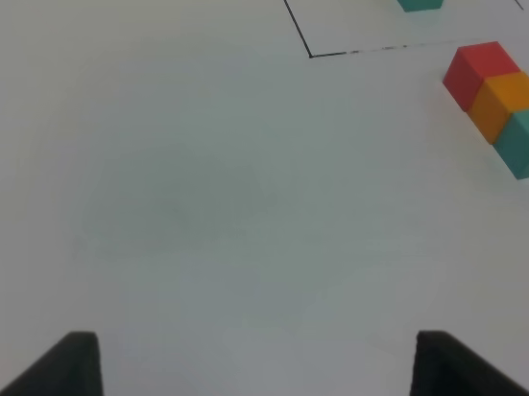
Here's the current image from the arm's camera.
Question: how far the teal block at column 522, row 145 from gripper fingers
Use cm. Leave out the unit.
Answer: 39

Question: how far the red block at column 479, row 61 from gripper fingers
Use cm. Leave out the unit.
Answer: 43

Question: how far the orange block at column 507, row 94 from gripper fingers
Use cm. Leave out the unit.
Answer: 41

